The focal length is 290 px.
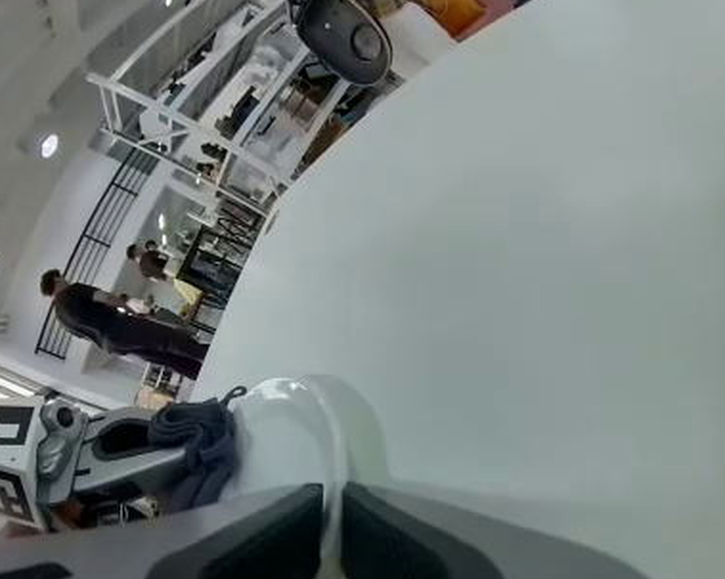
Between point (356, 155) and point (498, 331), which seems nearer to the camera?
point (498, 331)

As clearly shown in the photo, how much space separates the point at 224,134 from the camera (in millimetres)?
1716

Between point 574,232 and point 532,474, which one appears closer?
point 532,474

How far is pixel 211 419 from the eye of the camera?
0.194 meters

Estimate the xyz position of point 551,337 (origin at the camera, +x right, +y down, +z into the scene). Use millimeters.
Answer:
(68, 15, 94)

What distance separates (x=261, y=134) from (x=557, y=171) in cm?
211.2

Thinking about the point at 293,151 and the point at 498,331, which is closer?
the point at 498,331

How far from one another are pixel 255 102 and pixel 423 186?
212.9 centimetres

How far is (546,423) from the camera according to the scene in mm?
80

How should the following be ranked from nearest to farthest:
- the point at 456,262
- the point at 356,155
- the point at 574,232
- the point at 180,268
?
the point at 574,232, the point at 456,262, the point at 356,155, the point at 180,268

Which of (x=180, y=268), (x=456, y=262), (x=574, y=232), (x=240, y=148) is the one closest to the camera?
(x=574, y=232)

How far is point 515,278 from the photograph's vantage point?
118mm

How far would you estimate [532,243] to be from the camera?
11.8cm

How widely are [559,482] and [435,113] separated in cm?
27.1

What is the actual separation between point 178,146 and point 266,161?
81.6 cm

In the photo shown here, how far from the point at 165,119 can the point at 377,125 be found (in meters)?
2.053

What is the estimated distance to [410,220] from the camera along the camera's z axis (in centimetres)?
19.8

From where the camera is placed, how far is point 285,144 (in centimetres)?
197.6

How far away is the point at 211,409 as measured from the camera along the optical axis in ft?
0.649

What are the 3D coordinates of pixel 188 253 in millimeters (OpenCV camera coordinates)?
(-1875, -454, 2851)

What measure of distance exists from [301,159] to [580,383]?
2129 millimetres

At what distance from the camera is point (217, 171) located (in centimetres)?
206.9

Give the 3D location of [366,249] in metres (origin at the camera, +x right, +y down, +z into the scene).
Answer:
(0.003, -0.031, 0.226)
